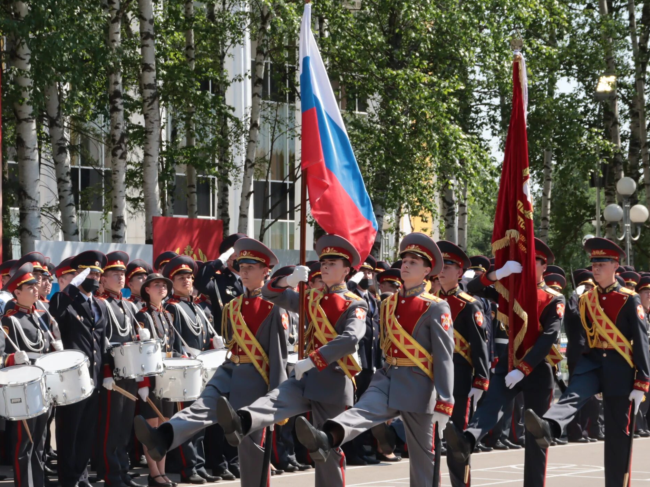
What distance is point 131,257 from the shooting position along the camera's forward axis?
21151 millimetres

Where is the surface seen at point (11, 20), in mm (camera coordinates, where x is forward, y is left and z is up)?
(23463, 5001, 3551)

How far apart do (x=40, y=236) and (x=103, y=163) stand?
2037 centimetres

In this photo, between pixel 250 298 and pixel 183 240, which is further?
pixel 183 240

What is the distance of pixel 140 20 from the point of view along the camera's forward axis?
2630cm

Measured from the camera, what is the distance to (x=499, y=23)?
102ft

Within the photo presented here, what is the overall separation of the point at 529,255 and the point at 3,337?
15.4ft

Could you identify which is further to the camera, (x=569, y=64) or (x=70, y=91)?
(x=569, y=64)

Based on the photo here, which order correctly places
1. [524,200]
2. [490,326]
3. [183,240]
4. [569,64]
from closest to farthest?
[524,200], [490,326], [183,240], [569,64]

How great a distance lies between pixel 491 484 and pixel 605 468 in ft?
8.27

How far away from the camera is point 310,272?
52.9 ft

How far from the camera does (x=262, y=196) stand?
4884 centimetres

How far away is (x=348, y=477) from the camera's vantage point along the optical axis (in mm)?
14903

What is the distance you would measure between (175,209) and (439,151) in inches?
798

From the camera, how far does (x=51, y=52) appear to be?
77.8 ft

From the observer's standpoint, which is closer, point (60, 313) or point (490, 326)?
point (60, 313)

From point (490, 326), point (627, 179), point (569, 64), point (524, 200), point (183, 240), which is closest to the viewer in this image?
point (524, 200)

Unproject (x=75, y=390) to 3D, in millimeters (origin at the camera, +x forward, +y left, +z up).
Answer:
(12312, 2102, -1246)

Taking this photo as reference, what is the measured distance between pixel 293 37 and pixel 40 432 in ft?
56.9

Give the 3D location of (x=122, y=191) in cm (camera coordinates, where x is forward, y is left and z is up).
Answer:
(2634, 365, 93)

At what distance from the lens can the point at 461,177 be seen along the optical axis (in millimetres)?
29330

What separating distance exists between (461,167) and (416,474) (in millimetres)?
19750

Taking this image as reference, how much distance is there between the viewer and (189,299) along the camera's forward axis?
15020mm
